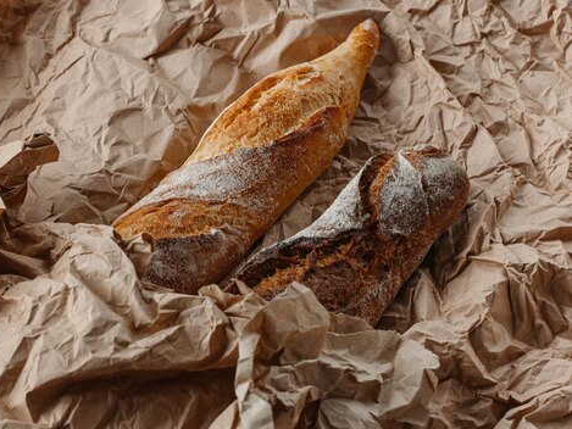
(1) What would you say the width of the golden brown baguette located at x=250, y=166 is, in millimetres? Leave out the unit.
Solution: 80
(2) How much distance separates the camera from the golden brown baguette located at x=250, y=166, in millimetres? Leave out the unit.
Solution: 1011
